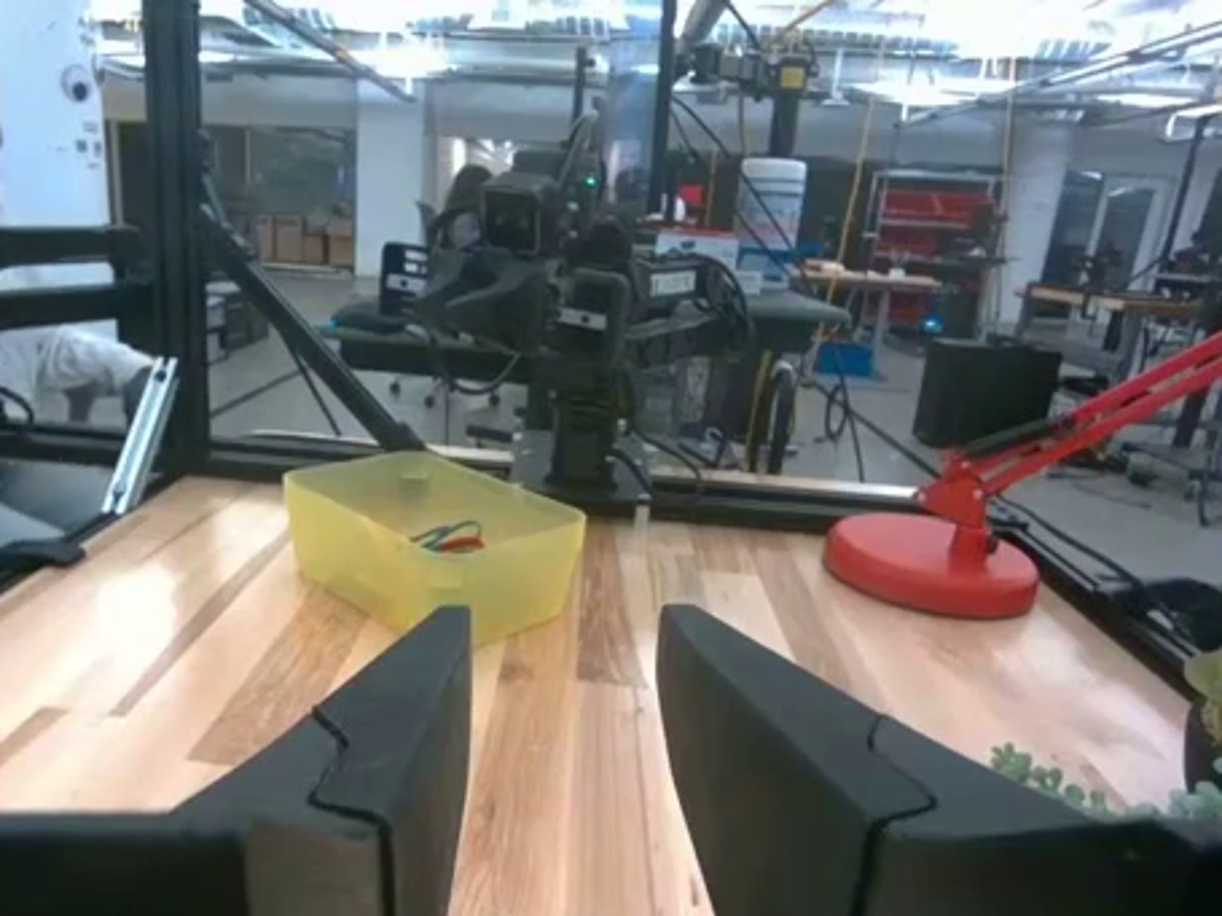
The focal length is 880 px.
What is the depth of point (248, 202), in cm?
401.5
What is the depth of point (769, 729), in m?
0.074
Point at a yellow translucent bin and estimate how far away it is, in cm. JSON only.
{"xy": [412, 586], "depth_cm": 50.8}
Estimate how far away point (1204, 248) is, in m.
4.101
